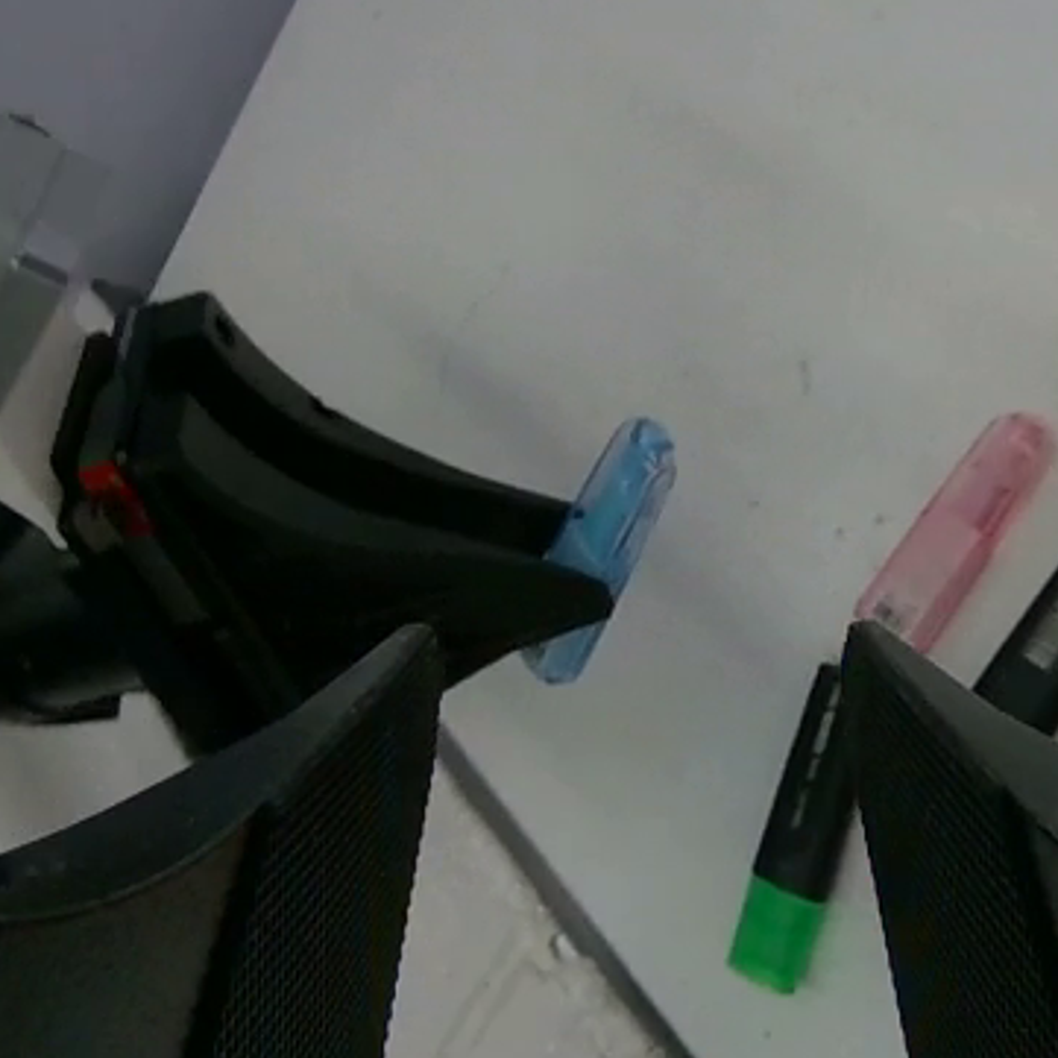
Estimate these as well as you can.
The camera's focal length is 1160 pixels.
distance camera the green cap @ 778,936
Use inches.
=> 14.5 inches or so.
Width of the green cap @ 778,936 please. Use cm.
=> roughly 2.5 centimetres
